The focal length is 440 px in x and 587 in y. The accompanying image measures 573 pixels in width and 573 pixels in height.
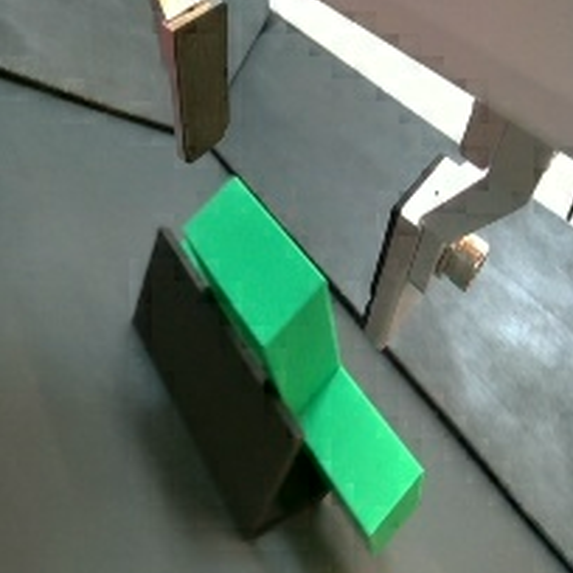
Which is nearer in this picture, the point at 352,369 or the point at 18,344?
the point at 18,344

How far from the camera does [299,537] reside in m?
0.207

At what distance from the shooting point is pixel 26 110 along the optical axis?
1.223ft

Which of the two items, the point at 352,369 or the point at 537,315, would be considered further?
the point at 537,315

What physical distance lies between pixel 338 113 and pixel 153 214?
10.84 inches

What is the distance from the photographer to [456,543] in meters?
0.269

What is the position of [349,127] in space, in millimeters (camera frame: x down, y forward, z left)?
(-140, 529, -74)

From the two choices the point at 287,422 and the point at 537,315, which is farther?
the point at 537,315

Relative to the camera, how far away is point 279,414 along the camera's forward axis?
17.8 cm

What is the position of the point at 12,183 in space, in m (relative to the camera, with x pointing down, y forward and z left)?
(-0.052, 0.285, 0.185)

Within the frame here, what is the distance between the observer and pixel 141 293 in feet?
0.804

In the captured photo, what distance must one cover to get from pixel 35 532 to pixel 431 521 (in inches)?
8.69

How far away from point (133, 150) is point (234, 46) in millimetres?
248

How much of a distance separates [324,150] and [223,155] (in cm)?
12.9

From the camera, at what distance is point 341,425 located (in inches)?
7.72

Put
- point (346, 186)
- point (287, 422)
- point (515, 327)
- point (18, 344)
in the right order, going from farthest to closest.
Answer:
1. point (346, 186)
2. point (515, 327)
3. point (18, 344)
4. point (287, 422)

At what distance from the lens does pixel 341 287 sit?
0.439 m

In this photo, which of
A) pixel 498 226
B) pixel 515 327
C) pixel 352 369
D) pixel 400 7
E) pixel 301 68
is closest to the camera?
pixel 400 7

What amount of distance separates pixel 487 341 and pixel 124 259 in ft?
1.000

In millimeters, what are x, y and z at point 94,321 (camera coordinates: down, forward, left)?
(14, 235, 106)

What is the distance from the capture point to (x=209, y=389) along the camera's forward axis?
0.206m

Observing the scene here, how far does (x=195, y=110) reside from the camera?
15.0 centimetres

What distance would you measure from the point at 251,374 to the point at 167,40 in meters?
0.103
